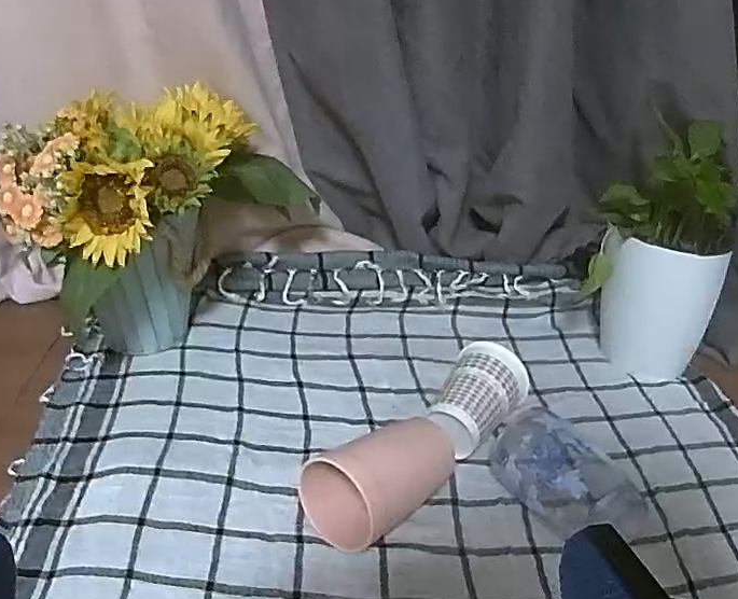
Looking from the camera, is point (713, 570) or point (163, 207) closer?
point (713, 570)

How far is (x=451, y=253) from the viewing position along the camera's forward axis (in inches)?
32.32

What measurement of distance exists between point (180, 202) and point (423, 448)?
0.290m

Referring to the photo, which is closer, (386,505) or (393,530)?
(386,505)

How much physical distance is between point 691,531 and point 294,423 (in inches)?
14.23

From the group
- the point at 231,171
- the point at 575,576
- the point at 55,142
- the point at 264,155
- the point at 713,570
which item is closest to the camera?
the point at 575,576

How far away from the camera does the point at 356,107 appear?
726 mm

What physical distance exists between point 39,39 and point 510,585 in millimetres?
696

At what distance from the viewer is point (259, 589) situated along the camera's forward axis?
1.363 ft

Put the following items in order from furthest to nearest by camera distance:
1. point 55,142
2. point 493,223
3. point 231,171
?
1. point 493,223
2. point 231,171
3. point 55,142

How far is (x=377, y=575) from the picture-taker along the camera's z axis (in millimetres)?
434

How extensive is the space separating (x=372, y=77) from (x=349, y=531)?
1.551ft

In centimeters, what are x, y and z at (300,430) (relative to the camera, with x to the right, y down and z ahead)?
(-6.0, 11.6, 57.8)

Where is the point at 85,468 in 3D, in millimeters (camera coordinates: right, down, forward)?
(-237, 141, 507)

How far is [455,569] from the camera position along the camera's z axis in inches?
17.36

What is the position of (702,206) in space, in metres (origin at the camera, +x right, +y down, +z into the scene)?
(0.332, -0.095, 0.593)

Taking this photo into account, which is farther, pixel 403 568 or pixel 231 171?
pixel 231 171

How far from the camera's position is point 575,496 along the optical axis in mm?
447

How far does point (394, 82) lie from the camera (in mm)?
694

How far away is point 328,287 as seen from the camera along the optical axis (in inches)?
31.46

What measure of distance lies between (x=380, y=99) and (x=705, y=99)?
36.7cm

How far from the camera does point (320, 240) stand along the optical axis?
83.7cm

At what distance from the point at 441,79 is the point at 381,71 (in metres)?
0.068
